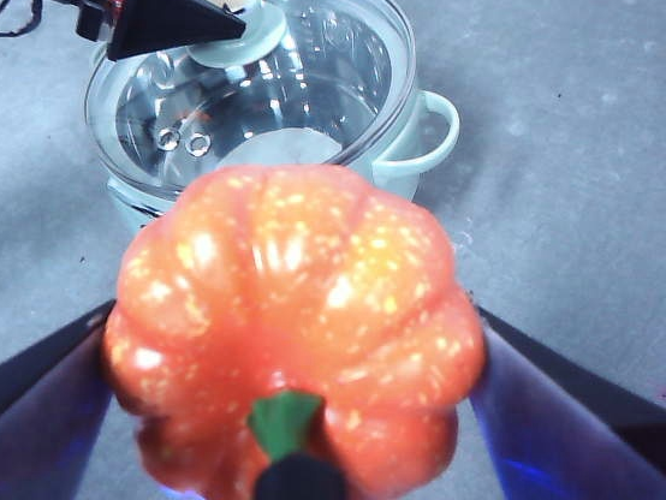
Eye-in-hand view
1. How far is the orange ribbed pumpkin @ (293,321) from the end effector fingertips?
About 4.5cm.
